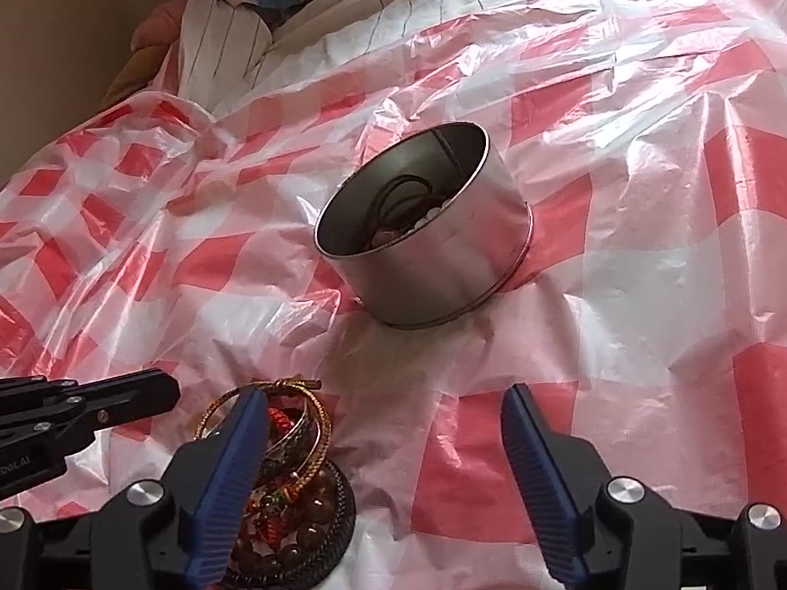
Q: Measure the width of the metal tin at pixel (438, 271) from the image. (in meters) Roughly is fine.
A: Approximately 0.09 m.
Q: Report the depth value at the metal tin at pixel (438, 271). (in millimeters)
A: Approximately 206 mm.
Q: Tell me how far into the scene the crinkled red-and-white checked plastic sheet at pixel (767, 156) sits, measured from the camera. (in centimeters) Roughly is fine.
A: Approximately 15 cm.
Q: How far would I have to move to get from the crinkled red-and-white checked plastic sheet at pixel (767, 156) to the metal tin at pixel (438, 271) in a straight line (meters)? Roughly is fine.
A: Approximately 0.15 m.
